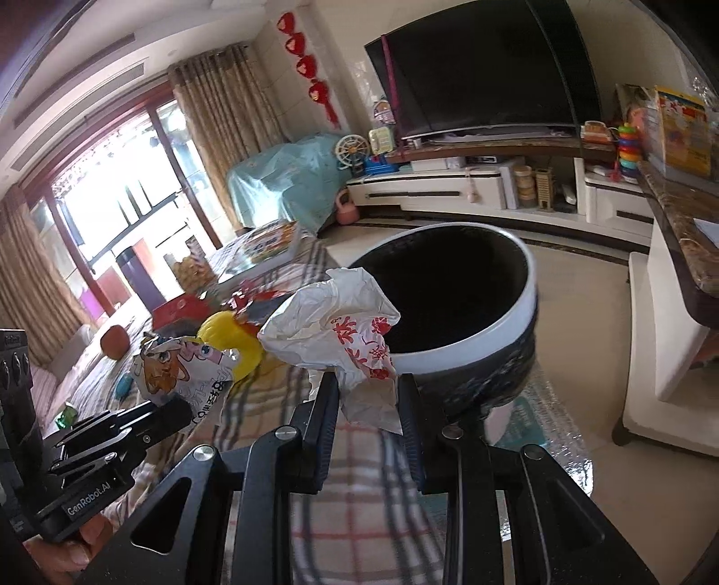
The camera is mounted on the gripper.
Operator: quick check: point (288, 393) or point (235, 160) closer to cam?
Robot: Point (288, 393).
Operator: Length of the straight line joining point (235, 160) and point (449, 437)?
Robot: 279.8 centimetres.
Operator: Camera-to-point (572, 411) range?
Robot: 49.0 centimetres.
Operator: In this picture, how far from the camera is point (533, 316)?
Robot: 18.2 centimetres.
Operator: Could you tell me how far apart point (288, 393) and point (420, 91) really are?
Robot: 161.6 centimetres.
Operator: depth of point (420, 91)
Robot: 115.0 centimetres.
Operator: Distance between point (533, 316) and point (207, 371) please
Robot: 23.0 centimetres.
